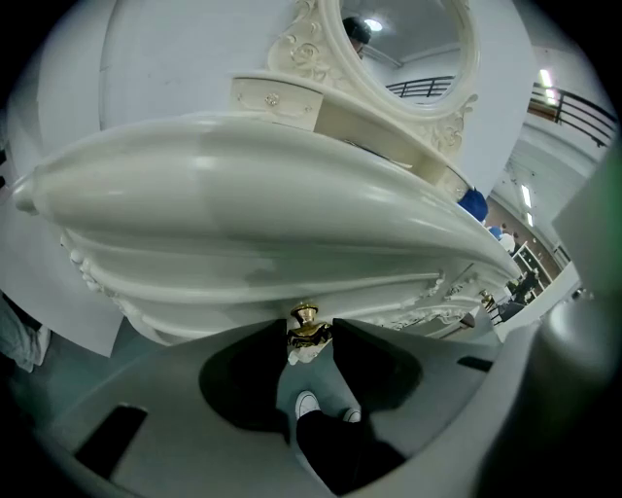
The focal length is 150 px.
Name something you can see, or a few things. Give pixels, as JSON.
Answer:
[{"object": "drawer", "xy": [253, 292]}]

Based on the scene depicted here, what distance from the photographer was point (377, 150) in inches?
14.12

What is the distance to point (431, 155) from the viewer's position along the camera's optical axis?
28.8 centimetres

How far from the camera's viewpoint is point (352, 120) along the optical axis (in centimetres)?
26.1

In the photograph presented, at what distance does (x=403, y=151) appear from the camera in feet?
1.06

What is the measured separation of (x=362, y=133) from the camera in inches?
12.06

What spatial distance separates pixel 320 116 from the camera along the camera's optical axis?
244 mm

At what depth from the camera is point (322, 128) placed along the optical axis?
284 millimetres

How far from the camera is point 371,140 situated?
1.064ft

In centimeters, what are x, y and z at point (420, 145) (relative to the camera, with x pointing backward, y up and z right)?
(-26.8, 25.8, 27.2)
